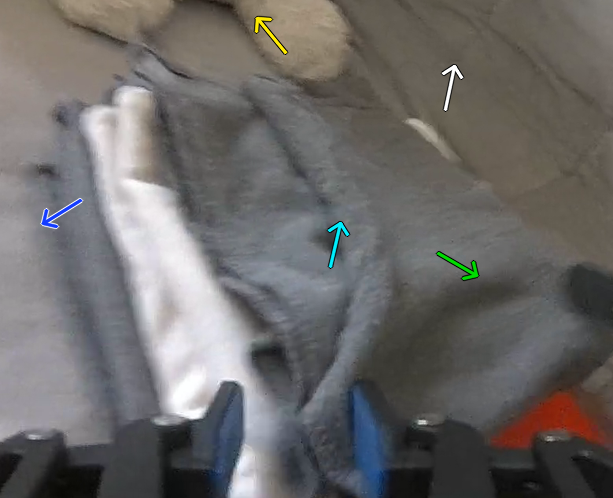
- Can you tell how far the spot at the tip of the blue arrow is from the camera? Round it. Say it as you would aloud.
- ten inches
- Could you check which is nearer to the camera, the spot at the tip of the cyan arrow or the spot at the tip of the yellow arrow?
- the spot at the tip of the cyan arrow
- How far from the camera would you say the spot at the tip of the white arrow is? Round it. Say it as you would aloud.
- eighteen inches
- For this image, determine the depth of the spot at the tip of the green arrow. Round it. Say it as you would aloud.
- eight inches
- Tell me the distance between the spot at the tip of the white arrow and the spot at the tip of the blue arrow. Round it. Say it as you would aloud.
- fourteen inches
